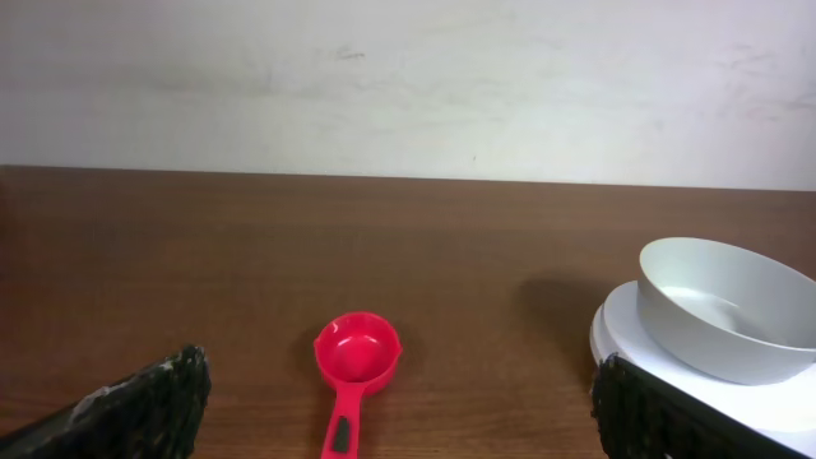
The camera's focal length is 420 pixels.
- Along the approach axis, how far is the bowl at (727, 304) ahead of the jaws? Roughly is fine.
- 20 cm
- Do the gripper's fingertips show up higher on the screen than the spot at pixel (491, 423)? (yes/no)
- yes
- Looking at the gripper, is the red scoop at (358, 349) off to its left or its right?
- left
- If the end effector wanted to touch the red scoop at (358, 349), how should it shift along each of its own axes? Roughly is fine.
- left by 4 cm, then down by 14 cm, then forward by 16 cm
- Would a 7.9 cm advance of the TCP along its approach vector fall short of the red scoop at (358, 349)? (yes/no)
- yes
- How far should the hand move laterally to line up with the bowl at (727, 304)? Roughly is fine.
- right by 25 cm
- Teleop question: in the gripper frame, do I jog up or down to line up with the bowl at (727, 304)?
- down
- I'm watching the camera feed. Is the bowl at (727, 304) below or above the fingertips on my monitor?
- above
